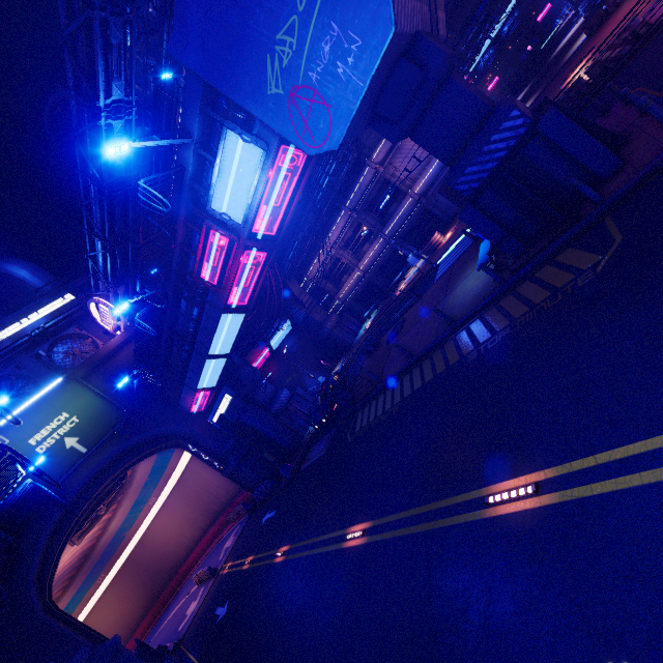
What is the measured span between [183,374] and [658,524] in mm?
25216

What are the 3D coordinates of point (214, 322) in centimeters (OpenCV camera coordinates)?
(-662, -50, 1883)

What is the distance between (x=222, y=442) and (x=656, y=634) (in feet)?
94.6

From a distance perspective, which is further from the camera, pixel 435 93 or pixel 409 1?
pixel 435 93

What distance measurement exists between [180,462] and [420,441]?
110 ft

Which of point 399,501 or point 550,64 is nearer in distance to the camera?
point 399,501

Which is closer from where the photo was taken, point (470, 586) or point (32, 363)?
point (470, 586)

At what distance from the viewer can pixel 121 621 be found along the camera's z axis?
142 ft

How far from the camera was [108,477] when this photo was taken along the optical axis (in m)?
25.9

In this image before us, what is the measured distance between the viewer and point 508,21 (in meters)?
52.5

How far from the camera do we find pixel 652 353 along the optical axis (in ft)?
18.6

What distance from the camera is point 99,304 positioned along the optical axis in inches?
1154

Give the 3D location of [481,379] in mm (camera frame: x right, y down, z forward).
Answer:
(4473, 1440, 9906)

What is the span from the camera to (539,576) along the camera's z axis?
5066 millimetres

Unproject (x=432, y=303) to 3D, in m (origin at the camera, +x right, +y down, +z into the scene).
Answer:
(5.80, -1.64, 19.03)

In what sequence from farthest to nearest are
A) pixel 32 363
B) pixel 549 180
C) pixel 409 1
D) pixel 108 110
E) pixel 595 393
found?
1. pixel 32 363
2. pixel 108 110
3. pixel 549 180
4. pixel 409 1
5. pixel 595 393

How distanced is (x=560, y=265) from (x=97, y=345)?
3568cm

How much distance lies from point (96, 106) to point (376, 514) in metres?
24.9

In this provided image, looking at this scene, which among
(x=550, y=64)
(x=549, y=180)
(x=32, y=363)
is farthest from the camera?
(x=550, y=64)

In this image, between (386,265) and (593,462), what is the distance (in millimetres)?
32175

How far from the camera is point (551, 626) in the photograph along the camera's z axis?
453cm

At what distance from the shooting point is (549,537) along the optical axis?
17.4 ft

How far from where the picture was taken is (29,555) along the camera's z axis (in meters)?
20.1
